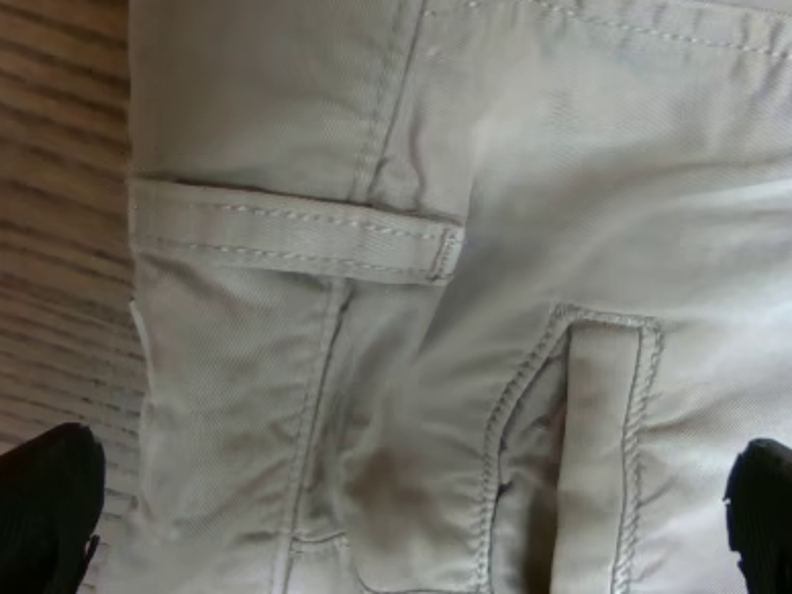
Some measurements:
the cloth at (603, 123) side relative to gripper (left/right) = right
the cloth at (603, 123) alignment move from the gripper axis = right by 35 mm, up by 34 mm
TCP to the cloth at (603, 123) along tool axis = 52 mm
